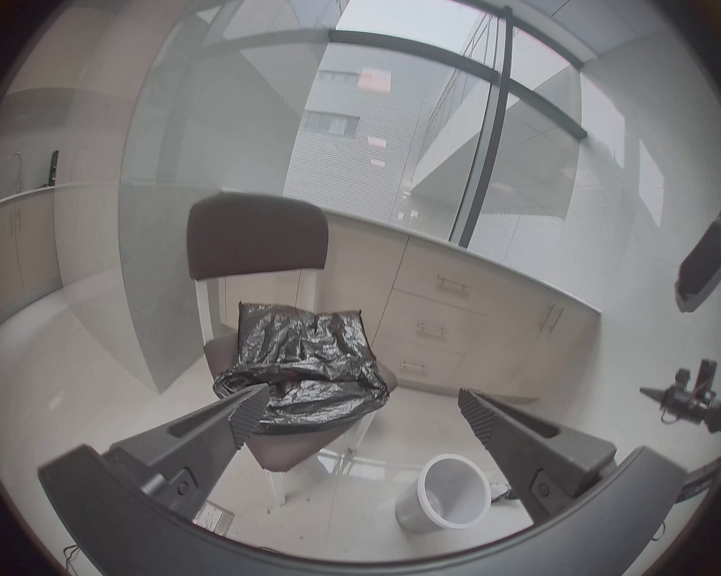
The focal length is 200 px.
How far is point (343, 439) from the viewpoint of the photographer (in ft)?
2.25

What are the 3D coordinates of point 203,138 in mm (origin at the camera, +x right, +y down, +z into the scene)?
(-538, -519, 484)

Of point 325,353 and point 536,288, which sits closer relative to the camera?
point 325,353

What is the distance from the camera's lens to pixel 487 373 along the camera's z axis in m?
0.90

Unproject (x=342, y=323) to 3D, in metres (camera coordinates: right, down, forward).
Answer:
(-0.053, 0.104, 0.585)

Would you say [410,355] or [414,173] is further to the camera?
[414,173]

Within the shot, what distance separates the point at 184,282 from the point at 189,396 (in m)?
0.48

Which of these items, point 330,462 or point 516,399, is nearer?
point 330,462

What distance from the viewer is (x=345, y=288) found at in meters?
0.82

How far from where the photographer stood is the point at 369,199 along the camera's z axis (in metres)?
1.28

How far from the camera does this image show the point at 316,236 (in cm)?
57.6

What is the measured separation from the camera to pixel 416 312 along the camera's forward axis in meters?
0.82

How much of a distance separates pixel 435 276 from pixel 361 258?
0.30 m

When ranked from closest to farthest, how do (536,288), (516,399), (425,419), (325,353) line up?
(325,353) → (536,288) → (425,419) → (516,399)

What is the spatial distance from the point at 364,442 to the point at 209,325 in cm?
71.1

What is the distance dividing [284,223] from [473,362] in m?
1.01

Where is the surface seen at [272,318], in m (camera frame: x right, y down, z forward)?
(-0.225, 0.078, 0.490)

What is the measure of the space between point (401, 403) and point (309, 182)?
1.46 m

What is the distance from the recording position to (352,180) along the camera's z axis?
1.24m

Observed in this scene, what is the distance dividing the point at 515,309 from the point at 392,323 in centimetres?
56.7

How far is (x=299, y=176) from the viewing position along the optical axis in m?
1.25

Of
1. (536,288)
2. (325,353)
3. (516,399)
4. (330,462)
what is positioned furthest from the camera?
(516,399)

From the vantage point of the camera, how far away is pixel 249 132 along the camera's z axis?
2.283 feet
